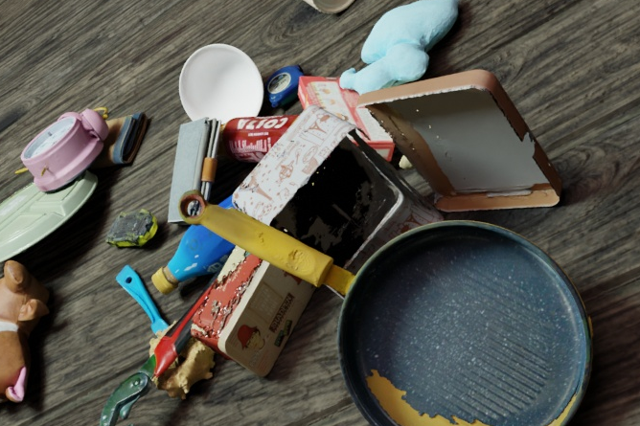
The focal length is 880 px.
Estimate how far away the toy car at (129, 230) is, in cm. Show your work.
Opposite edges: (109, 228), (158, 228)
Physical size ≈ 6.6 cm
Apparent size = 158 - 109 = 49 px
Distance from the camera = focal length · physical size / apparent size = 880 · 6.6 / 49 = 118.5 cm
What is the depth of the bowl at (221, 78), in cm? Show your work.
Opposite edges: (178, 83), (263, 83)
Physical size ≈ 11.2 cm
Apparent size = 263 - 178 = 85 px
Distance from the camera = focal length · physical size / apparent size = 880 · 11.2 / 85 = 116.0 cm
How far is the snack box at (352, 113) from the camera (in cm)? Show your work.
Opposite edges: (298, 84), (395, 146)
Physical size ≈ 12.9 cm
Apparent size = √((395 - 298)² + (146 - 84)²) = 115 px
Distance from the camera = focal length · physical size / apparent size = 880 · 12.9 / 115 = 98.7 cm
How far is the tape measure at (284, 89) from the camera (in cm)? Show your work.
Opposite edges: (284, 66), (284, 105)
Physical size ≈ 4.9 cm
Apparent size = 105 - 66 = 39 px
Distance from the camera = focal length · physical size / apparent size = 880 · 4.9 / 39 = 110.6 cm
